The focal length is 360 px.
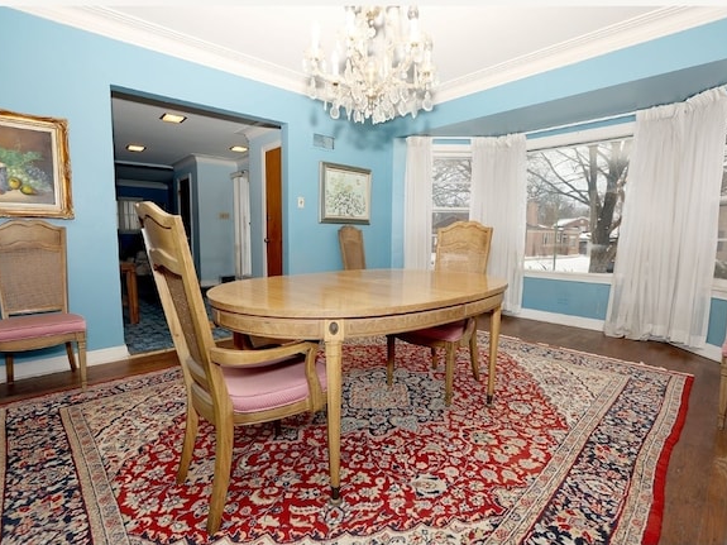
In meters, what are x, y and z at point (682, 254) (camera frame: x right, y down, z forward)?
(2.73, -0.15, 3.10)

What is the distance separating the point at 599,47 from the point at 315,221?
9.60 feet

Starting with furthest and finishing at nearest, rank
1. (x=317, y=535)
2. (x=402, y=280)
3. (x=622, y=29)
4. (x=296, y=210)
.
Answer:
(x=296, y=210), (x=622, y=29), (x=402, y=280), (x=317, y=535)

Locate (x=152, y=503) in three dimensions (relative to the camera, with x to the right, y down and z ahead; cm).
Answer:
(-76, 83, 131)

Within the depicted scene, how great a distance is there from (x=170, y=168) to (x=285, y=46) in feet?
19.1

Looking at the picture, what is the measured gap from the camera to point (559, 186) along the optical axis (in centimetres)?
417

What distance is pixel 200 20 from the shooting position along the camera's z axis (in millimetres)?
2650

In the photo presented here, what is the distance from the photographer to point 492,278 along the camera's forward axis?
2.28 m

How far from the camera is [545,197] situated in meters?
4.27

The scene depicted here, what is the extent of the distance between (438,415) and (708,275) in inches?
105

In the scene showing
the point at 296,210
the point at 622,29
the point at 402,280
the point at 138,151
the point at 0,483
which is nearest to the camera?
the point at 0,483

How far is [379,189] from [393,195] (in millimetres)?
221

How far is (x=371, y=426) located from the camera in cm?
187

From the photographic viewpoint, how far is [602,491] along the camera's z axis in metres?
1.39

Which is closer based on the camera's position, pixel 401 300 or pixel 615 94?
pixel 401 300

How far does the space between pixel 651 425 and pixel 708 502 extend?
1.89ft

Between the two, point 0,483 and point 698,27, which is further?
point 698,27

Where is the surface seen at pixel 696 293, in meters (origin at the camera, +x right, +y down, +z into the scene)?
(2.74, 0.18, 2.99)

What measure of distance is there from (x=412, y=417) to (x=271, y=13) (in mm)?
2824

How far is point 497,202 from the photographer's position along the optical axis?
435 cm

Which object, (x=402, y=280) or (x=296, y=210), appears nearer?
(x=402, y=280)

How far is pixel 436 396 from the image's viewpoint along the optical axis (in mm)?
2207

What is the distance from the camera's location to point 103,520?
1.23 metres
